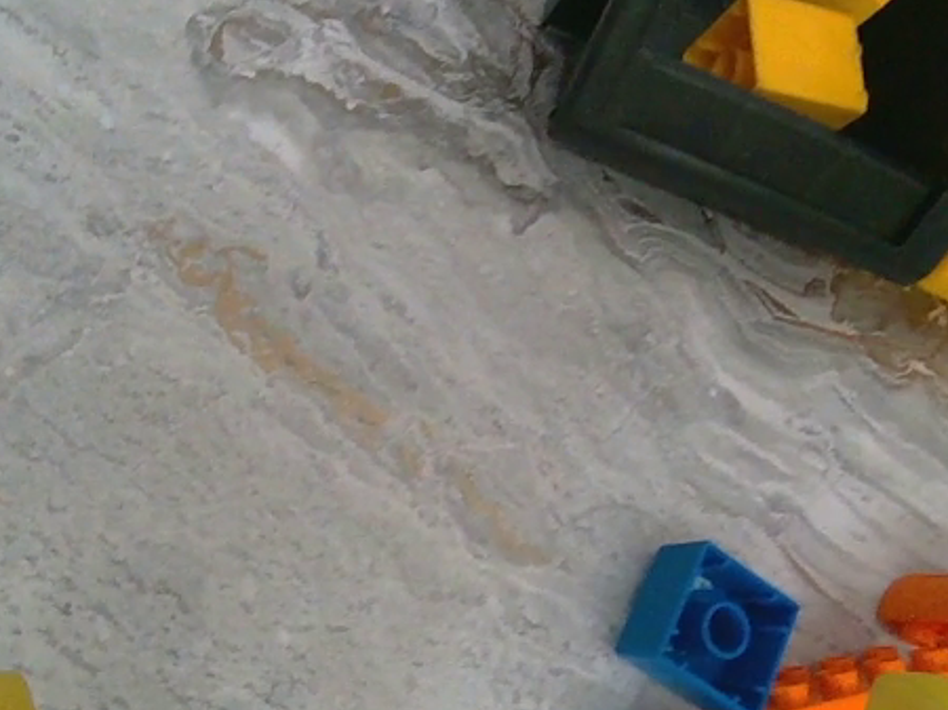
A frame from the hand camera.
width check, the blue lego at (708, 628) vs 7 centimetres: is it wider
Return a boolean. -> False
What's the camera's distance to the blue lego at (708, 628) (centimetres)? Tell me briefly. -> About 20.4 centimetres.
